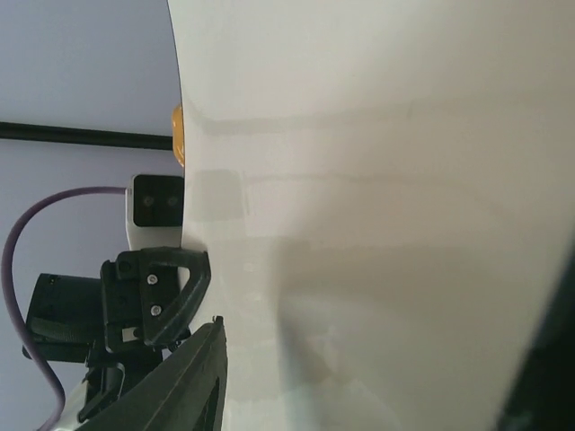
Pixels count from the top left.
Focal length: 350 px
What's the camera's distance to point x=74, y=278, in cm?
29.4 centimeters
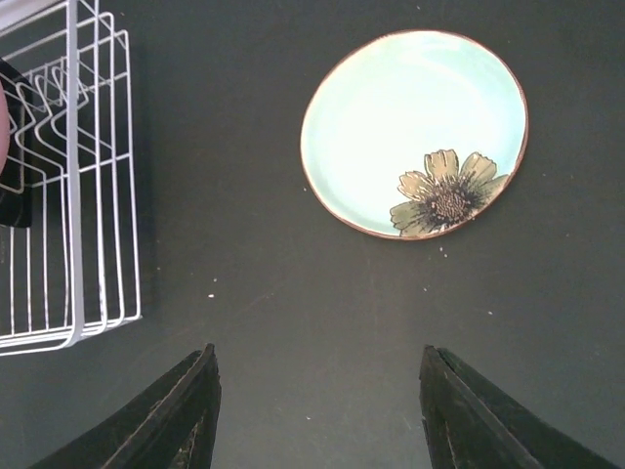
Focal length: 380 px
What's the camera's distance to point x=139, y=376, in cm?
43.8 centimeters
